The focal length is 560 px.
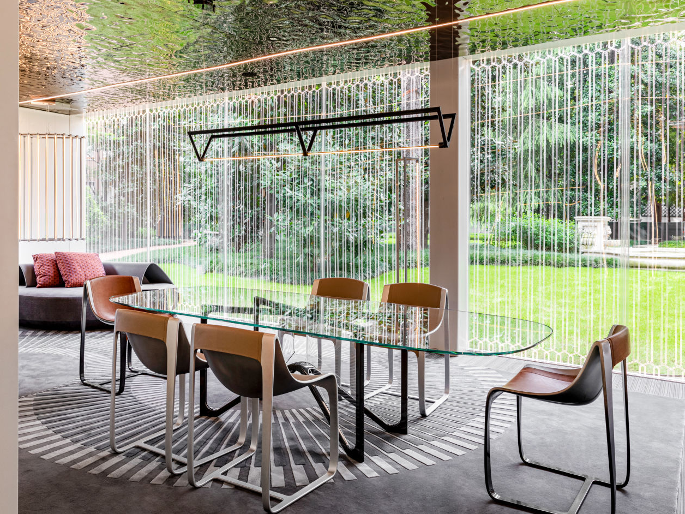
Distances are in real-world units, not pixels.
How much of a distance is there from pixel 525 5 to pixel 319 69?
2448 mm

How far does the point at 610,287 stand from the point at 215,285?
4852 mm

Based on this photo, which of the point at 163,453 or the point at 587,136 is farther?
the point at 587,136

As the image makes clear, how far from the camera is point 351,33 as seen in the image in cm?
476

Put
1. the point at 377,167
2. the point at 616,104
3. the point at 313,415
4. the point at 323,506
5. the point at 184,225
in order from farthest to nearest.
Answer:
1. the point at 184,225
2. the point at 377,167
3. the point at 616,104
4. the point at 313,415
5. the point at 323,506

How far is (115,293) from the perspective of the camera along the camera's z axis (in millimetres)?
4810

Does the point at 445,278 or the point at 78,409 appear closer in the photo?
the point at 78,409

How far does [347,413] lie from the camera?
405 cm

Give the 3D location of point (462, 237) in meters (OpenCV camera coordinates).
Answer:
(1.20, -0.20, 5.70)

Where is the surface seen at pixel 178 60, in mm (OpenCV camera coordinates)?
(-1694, -2032, 5676)

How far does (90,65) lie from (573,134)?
4971mm

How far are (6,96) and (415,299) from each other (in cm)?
341

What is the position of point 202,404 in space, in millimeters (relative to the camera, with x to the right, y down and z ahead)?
(-992, 1040, 3940)

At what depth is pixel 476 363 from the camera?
18.4ft

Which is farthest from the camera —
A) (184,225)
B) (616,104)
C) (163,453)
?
(184,225)

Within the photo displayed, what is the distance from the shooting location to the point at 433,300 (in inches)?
169

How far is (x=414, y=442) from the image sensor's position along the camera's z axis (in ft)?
11.7

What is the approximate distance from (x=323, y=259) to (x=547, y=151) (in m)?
2.74

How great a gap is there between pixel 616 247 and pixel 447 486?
3124 millimetres

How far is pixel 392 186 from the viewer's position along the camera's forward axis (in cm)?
618

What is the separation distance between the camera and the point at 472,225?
18.8 ft

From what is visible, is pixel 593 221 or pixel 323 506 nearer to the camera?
pixel 323 506

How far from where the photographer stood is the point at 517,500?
9.48 ft
